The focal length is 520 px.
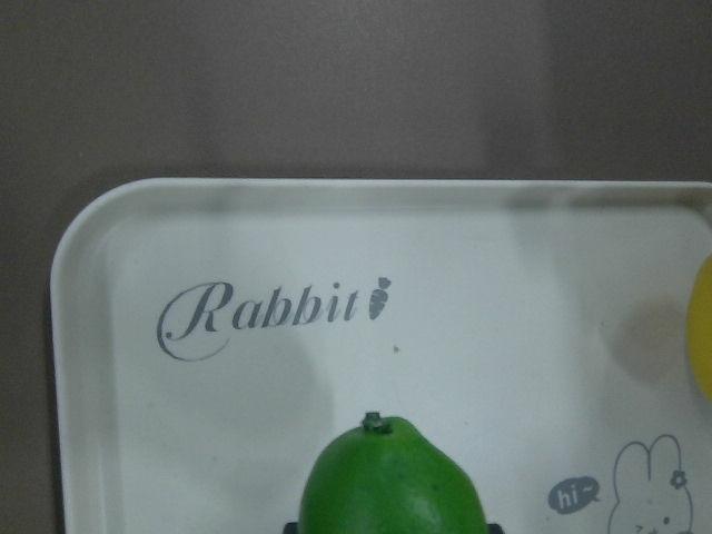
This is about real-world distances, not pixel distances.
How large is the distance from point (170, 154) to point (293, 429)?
0.112m

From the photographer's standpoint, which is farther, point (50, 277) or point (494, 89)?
point (494, 89)

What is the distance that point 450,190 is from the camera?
210mm

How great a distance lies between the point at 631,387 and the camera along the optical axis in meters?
0.248

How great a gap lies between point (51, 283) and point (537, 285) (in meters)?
0.191

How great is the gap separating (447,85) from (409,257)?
0.076 meters

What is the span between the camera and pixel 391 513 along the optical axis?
0.121 metres

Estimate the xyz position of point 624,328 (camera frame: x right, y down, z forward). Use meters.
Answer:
(0.128, 0.028, 0.247)

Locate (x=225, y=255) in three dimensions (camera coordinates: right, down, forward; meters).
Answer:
(-0.048, -0.005, 0.191)

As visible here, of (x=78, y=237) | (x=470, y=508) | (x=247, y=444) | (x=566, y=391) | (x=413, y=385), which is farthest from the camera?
(x=566, y=391)

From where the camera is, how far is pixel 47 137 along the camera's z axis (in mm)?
173

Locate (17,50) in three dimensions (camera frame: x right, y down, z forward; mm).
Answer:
(-112, -73, 170)

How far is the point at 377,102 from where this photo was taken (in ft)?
0.692

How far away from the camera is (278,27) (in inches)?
7.80

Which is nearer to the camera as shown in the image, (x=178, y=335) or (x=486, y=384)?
(x=178, y=335)

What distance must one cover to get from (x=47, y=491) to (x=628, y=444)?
0.246 metres

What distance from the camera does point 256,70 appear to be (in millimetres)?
196

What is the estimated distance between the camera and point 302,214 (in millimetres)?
199

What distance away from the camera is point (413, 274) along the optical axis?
0.214 metres

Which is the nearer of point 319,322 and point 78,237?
point 78,237

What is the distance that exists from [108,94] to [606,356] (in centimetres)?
23.7

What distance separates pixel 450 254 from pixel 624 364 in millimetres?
106

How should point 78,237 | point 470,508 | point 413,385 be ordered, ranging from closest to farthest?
point 470,508
point 78,237
point 413,385
